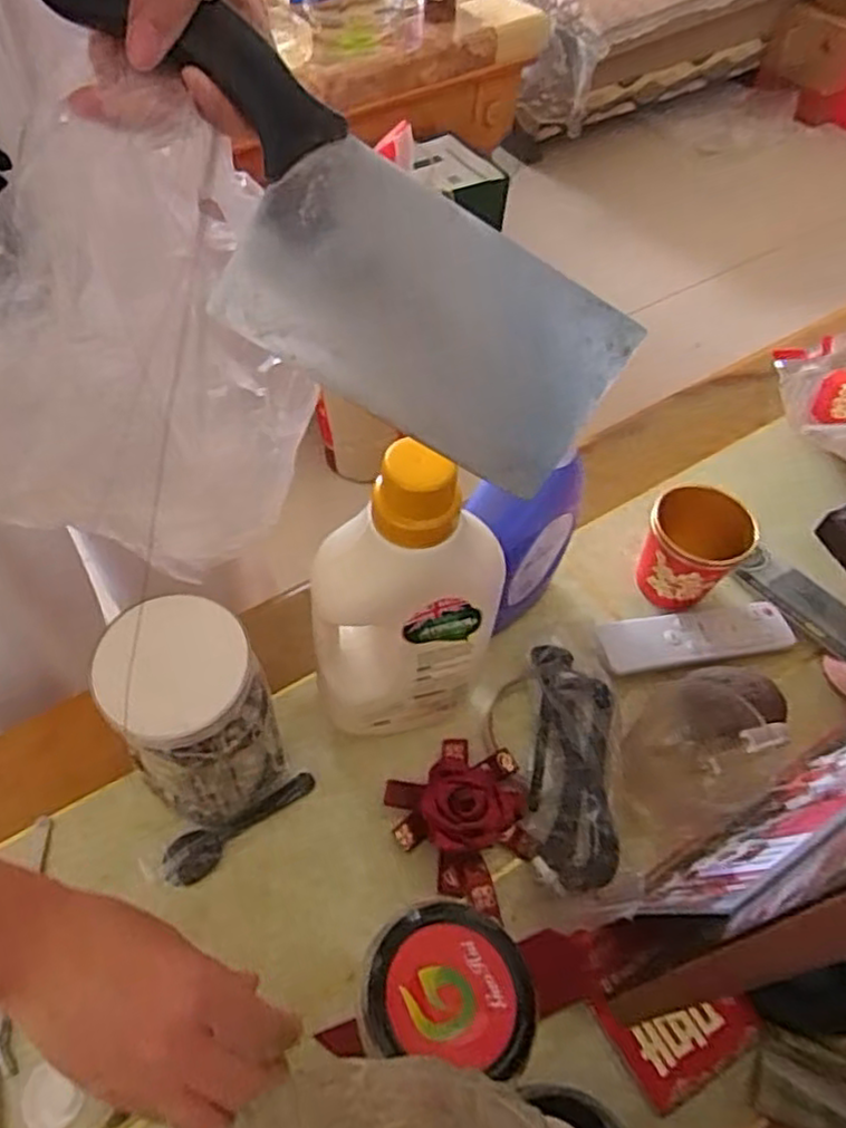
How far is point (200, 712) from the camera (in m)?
0.411
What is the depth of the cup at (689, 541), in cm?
55.2
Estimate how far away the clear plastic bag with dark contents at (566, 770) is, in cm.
49.0
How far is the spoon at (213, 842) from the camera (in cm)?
48.3
